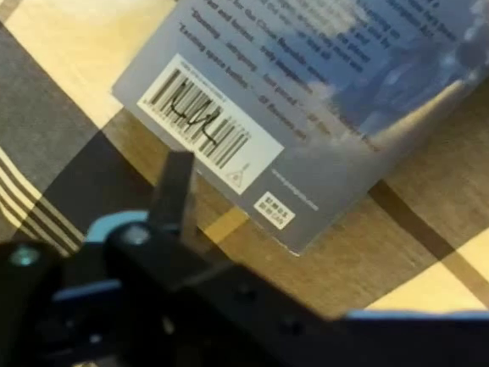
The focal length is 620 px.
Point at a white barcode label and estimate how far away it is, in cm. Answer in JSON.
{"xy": [183, 101], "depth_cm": 25.3}
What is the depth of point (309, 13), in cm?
23.3
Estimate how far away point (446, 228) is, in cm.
27.1
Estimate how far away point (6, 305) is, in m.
0.096
